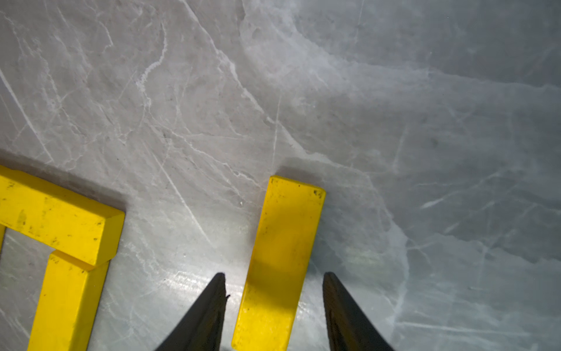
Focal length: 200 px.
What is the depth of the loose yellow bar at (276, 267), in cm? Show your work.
Physical span: about 3.0 cm
Endpoints: (250, 261), (305, 275)
Apparent span = sqrt((305 - 250)^2 + (275 - 261)^2) = 57 px
Depth = focal length * physical span / apparent span = 200 * 3.0 / 57 = 10.5 cm
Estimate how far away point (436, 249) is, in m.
0.106
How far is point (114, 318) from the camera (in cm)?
13.4
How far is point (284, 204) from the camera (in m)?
0.103
